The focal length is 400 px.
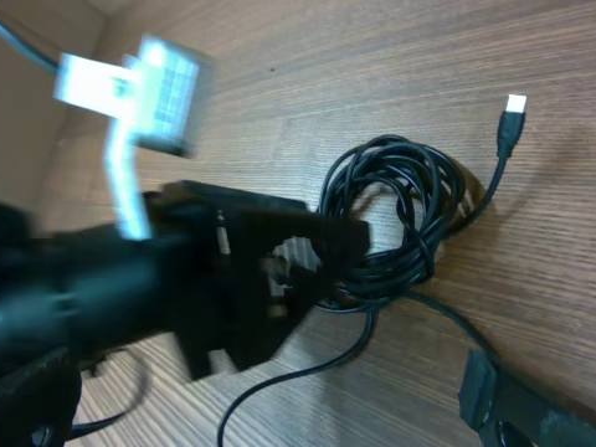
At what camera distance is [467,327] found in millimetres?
203

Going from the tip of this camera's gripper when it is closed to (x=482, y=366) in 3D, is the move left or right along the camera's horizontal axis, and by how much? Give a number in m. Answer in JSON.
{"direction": "right", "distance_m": 0.045}

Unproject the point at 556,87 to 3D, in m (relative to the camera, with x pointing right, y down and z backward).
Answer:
(0.133, -0.070, -0.213)

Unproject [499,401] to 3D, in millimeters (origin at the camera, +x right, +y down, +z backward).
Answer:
(41, 36, -83)

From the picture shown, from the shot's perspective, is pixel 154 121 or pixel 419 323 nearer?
pixel 154 121

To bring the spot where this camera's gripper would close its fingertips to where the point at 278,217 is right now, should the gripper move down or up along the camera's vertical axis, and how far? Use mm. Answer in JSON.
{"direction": "up", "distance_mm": 37}

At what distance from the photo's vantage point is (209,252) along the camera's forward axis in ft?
0.49

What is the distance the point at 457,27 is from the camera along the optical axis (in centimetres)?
26.2

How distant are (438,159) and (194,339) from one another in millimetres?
162

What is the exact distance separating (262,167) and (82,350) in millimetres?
224

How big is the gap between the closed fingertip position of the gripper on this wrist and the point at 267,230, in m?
0.07

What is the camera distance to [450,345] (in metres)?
0.21

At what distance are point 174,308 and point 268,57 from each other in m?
0.31

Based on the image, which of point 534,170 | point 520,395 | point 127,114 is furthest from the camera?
point 534,170

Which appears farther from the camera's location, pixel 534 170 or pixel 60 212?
pixel 60 212

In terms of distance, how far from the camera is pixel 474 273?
210mm

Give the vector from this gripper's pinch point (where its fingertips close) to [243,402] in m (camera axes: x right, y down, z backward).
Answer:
(-0.032, 0.089, -0.180)

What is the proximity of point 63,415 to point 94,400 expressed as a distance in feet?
1.21

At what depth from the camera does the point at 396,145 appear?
0.24m

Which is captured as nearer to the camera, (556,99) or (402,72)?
(556,99)

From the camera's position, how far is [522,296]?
0.19 metres

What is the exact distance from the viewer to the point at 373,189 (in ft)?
0.86

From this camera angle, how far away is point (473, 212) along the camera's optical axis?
214mm

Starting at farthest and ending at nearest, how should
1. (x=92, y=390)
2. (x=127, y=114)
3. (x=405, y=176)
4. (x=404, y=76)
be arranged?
(x=92, y=390)
(x=404, y=76)
(x=405, y=176)
(x=127, y=114)

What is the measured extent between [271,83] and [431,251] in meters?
0.23

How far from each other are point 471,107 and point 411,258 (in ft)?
0.32

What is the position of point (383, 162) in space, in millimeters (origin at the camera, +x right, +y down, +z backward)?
(51, -37, -248)
